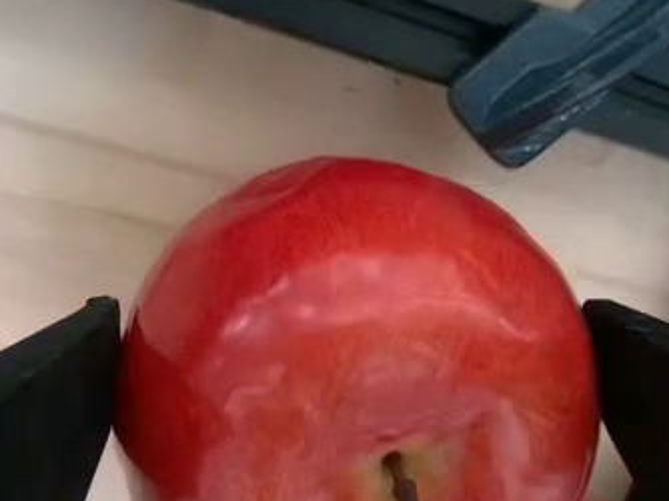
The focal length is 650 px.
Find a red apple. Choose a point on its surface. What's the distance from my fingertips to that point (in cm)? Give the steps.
Where the fingertips would meet: at (362, 322), depth ≈ 10.9 cm
Red apple: at (345, 329), depth ≈ 8.0 cm
Forward = object depth − fingertip depth = 8.0 − 10.9 = -2.9 cm
Right of the fingertips ≈ -0.5 cm
Down from the fingertips ≈ -0.4 cm
Straight-line distance = √(forward² + right² + down²) = √((-2.9)² + (-0.5)² + (-0.4)²) = 3.0 cm
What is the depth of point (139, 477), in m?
0.089
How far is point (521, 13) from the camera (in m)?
0.114
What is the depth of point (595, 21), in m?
0.108
